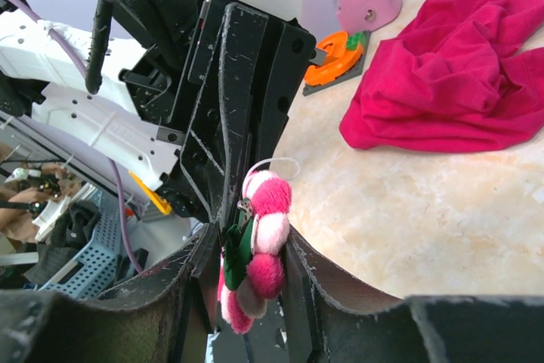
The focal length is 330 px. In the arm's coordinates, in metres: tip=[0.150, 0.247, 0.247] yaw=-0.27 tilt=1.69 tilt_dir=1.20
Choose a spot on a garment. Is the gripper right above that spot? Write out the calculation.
Garment: pixel (457, 94)
Spot straight below the gripper: (247, 228)
Offset right in the image ≈ 0.150 m
Offset up in the image ≈ 0.221 m
Image right, in the arm's axes = (cos(yaw), sin(yaw)) = (cos(-0.27), sin(-0.27)) = (0.964, -0.267)
Image up, in the arm's axes = (-sin(yaw), cos(yaw)) = (0.267, 0.964)
Move = offset right × image right + offset up × image up = 0.150 × (0.964, -0.267) + 0.221 × (0.267, 0.964) = (0.204, 0.173) m
New position = tip + move = (0.150, 0.247) + (0.204, 0.173) = (0.354, 0.420) m
Distance to move = √(0.204² + 0.173²) = 0.267 m
Lined up (within 0.02 m)? 0.267 ≥ 0.02, so no
